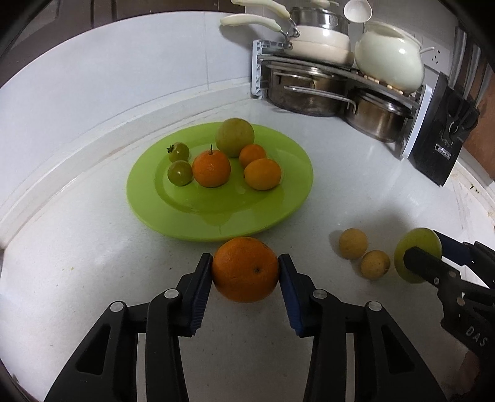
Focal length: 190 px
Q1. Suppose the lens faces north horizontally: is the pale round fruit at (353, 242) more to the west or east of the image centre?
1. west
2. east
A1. 2

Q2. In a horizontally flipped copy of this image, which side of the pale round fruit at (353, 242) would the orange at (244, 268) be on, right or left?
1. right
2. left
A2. 1

